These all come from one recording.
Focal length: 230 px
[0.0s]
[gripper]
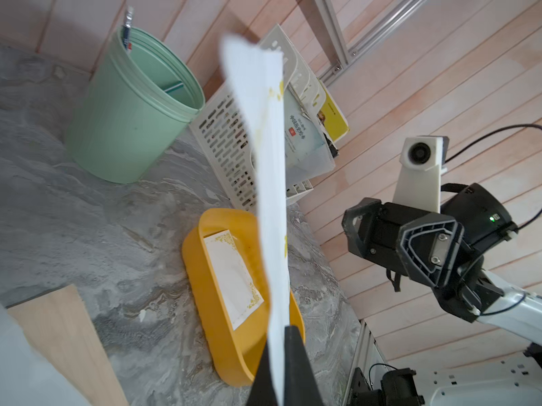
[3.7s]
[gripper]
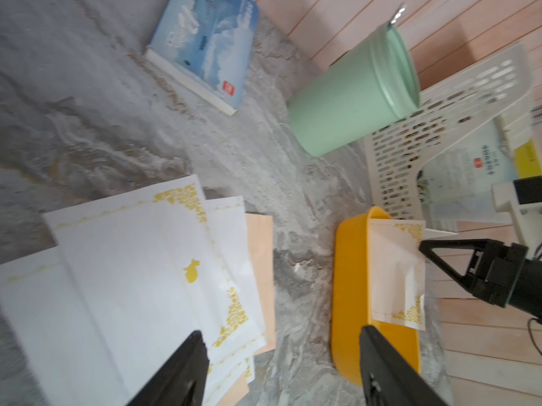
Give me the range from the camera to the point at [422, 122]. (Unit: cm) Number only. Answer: 43.3
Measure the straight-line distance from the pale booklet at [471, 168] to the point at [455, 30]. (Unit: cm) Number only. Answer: 24.6
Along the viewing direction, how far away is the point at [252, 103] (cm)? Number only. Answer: 30.7
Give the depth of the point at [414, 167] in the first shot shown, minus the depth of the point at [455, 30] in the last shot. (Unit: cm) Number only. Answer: -18.2
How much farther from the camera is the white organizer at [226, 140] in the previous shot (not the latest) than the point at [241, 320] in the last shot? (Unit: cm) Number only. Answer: 27.3
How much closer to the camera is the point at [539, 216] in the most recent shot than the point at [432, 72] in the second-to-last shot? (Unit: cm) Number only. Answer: 38.6
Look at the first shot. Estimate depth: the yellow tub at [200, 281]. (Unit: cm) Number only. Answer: 30.7
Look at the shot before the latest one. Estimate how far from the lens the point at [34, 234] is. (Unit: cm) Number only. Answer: 23.8
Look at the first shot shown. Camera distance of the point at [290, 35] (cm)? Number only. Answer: 56.5
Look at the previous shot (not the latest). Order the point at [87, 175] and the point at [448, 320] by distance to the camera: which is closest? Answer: point at [87, 175]
